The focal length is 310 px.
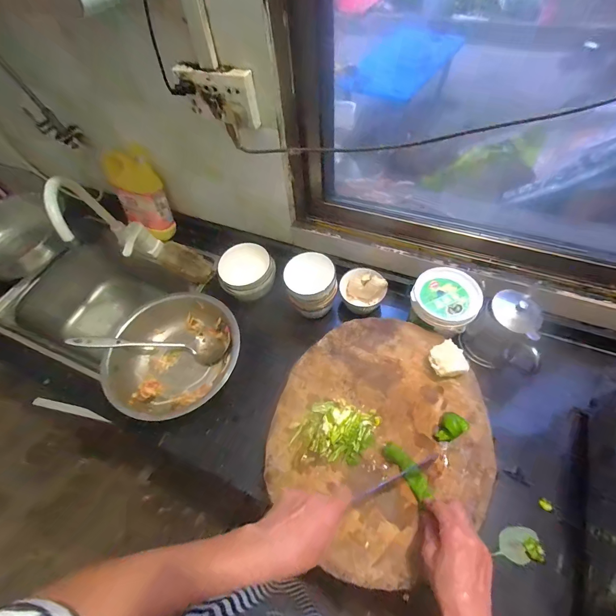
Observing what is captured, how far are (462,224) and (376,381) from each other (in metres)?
0.437

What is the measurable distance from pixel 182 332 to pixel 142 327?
87mm

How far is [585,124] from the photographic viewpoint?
713 millimetres

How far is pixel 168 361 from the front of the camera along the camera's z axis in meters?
0.724

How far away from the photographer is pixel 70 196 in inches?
31.18

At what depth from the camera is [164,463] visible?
0.645 meters

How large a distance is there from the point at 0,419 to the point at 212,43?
0.848m

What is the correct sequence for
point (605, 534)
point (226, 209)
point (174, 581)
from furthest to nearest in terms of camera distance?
point (226, 209)
point (605, 534)
point (174, 581)

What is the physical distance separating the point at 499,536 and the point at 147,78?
123.3 cm

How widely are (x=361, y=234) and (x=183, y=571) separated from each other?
68.3 cm

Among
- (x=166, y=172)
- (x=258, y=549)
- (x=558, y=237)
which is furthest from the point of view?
(x=166, y=172)

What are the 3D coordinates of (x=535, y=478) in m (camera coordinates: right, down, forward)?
(0.398, 0.297, 0.538)

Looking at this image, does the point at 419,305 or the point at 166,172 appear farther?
the point at 166,172

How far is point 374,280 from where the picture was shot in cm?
70.7

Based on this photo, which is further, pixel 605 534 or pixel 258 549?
pixel 605 534

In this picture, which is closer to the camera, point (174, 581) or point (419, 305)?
point (174, 581)

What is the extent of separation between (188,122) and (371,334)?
85.4 cm

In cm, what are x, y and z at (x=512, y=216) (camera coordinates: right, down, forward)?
(48.3, -21.6, 72.8)

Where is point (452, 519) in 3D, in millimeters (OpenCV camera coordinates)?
(186, 272, 395)

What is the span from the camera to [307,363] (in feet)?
1.972

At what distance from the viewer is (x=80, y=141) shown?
0.851 metres

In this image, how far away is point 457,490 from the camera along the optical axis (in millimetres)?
483

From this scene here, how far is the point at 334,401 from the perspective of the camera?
1.825 ft
